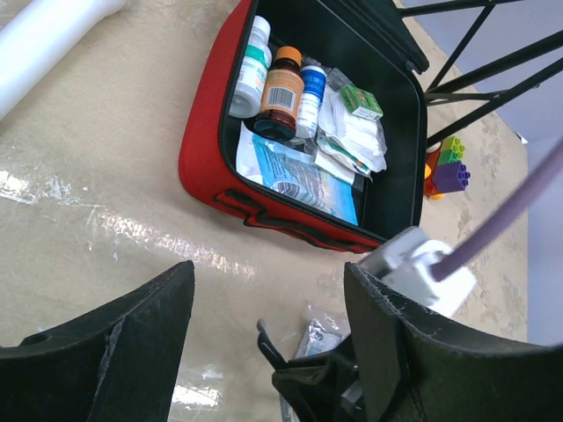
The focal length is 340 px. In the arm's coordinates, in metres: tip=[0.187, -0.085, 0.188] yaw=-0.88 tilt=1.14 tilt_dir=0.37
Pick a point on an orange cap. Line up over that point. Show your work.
Orange cap: pixel (292, 53)
Where the gripper would land: (154, 274)
Error right in the image: about 0.112 m
Error up in the image: about 0.234 m
Image right, in the arm's axes = (cos(yaw), sin(yaw)) = (cos(-0.88), sin(-0.88)) = (0.637, -0.771)
Image up, in the arm's axes = (-sin(yaw), cos(yaw)) = (0.771, 0.637)
Move = error right * image right + error up * image up = 0.112 * (0.637, -0.771) + 0.234 * (0.771, 0.637) = (0.252, 0.063) m
Target = tip + move = (0.187, -0.085) + (0.252, 0.063) = (0.439, -0.022) m
Distance to move = sqrt(0.252^2 + 0.063^2) = 0.260 m
Lined up to begin with (within 0.02 m)? 0.260 >= 0.02, so no
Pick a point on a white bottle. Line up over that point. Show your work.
White bottle: pixel (244, 105)
Where the gripper would land: (154, 274)
Error right in the image: about 0.063 m
Error up in the image: about 0.161 m
Image right, in the arm's axes = (cos(yaw), sin(yaw)) = (cos(-0.88), sin(-0.88)) = (0.637, -0.771)
Image up, in the arm's axes = (-sin(yaw), cos(yaw)) = (0.771, 0.637)
Move = error right * image right + error up * image up = 0.063 * (0.637, -0.771) + 0.161 * (0.771, 0.637) = (0.164, 0.054) m
Target = tip + move = (0.187, -0.085) + (0.164, 0.054) = (0.351, -0.031) m
Distance to move = sqrt(0.164^2 + 0.054^2) = 0.173 m
Lined up to begin with (within 0.02 m)? 0.173 >= 0.02, so no
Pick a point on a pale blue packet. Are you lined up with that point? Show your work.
Pale blue packet: pixel (282, 169)
Where the gripper would land: (154, 274)
Error right in the image: about 0.106 m
Error up in the image: about 0.105 m
Image right, in the arm's axes = (cos(yaw), sin(yaw)) = (cos(-0.88), sin(-0.88)) = (0.637, -0.771)
Image up, in the arm's axes = (-sin(yaw), cos(yaw)) = (0.771, 0.637)
Move = error right * image right + error up * image up = 0.106 * (0.637, -0.771) + 0.105 * (0.771, 0.637) = (0.148, -0.015) m
Target = tip + move = (0.187, -0.085) + (0.148, -0.015) = (0.335, -0.100) m
Distance to move = sqrt(0.148^2 + (-0.015)^2) = 0.149 m
Lined up (within 0.02 m)? 0.149 >= 0.02, so no
